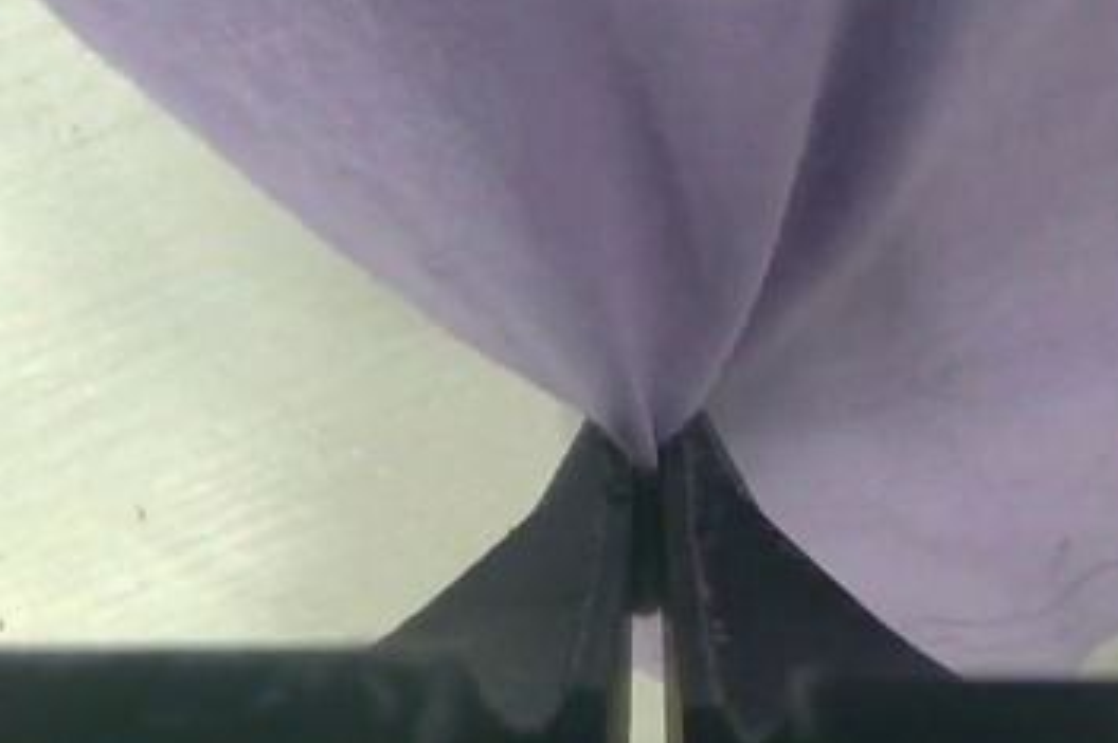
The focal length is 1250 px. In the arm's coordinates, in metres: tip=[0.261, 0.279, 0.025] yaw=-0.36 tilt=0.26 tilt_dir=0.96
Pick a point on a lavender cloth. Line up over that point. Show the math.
Lavender cloth: pixel (1008, 4)
Spot straight below the gripper: (636, 368)
Gap right in the image ~ 0.043 m
Gap up in the image ~ 0.046 m
Image right, in the arm's axes = (cos(yaw), sin(yaw)) = (cos(-0.36), sin(-0.36)) = (0.936, -0.352)
Image up, in the arm's axes = (-sin(yaw), cos(yaw)) = (0.352, 0.936)
Move = gap right * image right + gap up * image up = 0.043 * (0.936, -0.352) + 0.046 * (0.352, 0.936) = (0.056, 0.028) m
New position = tip + move = (0.261, 0.279) + (0.056, 0.028) = (0.317, 0.307) m
Distance to move = sqrt(0.056**2 + 0.028**2) = 0.063 m
Lined up before moving (within 0.02 m)? 0.063 >= 0.02, so no
